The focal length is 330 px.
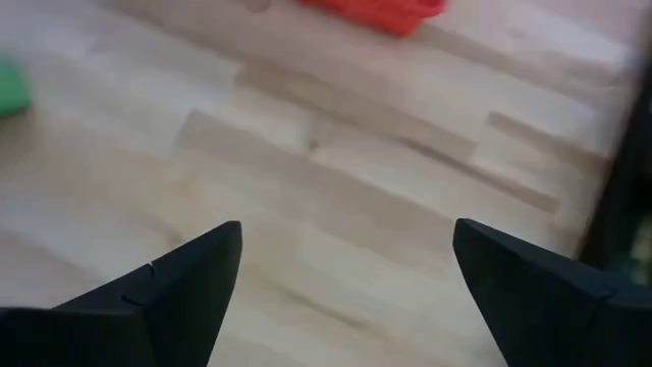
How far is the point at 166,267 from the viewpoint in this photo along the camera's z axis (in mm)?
72

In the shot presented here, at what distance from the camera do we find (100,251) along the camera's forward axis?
237mm

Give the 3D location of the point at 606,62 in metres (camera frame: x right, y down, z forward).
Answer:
(0.217, -0.092, 0.253)

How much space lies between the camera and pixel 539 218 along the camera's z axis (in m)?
0.245

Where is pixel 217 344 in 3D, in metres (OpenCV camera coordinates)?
(-0.078, 0.117, 0.240)

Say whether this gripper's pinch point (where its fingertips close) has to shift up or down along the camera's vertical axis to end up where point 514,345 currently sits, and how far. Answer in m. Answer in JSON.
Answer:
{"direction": "down", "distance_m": 0.021}

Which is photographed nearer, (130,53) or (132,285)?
(132,285)

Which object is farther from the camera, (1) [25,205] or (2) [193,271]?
(1) [25,205]

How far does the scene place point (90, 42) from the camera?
0.247 metres

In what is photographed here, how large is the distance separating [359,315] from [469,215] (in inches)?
4.35

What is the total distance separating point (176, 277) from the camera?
0.223 ft

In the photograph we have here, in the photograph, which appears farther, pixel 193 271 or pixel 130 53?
pixel 130 53

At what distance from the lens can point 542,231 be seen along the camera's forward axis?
0.244 metres

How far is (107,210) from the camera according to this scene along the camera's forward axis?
24.0 centimetres

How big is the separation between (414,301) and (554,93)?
19.0 cm

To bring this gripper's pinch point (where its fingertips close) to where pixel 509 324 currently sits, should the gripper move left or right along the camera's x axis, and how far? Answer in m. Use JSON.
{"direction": "right", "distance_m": 0.035}

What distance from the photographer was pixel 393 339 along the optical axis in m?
0.246

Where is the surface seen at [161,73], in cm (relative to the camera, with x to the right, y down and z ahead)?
(-12.1, -8.1, 24.6)

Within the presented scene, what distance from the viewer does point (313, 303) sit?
0.245 m

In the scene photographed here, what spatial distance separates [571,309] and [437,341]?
207 mm

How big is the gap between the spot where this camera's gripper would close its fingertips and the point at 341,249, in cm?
14.1

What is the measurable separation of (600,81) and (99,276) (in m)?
0.401

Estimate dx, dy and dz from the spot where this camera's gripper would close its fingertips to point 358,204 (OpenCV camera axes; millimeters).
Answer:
(14, -3, 138)

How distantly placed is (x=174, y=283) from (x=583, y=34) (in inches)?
12.83

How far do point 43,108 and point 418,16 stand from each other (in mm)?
272
